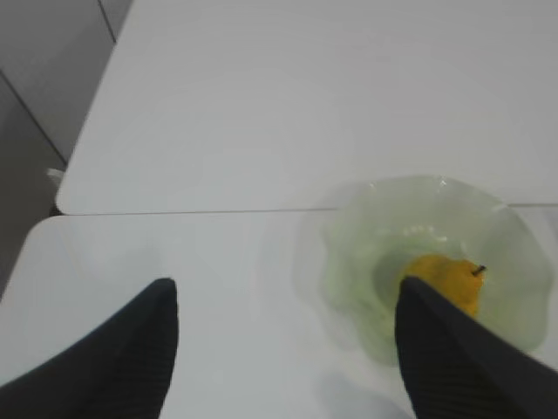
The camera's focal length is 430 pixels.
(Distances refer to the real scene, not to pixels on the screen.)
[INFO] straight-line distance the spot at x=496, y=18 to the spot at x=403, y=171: 383 mm.
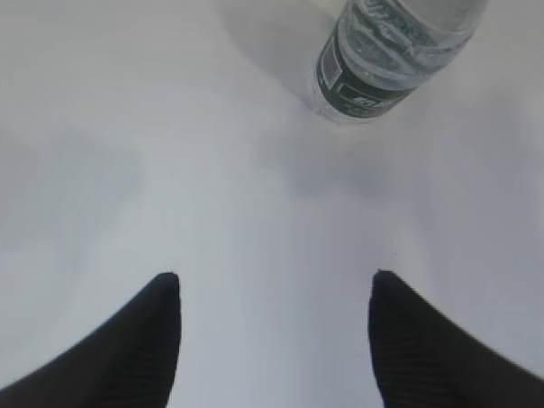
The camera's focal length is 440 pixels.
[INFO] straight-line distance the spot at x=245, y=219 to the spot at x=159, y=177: 60 mm.
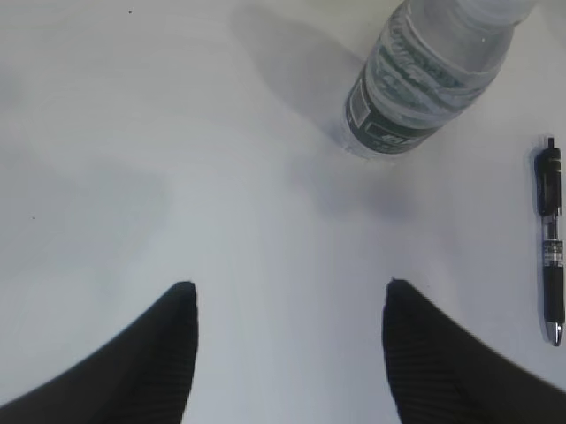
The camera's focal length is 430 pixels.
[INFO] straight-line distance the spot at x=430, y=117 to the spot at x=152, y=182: 178 mm.
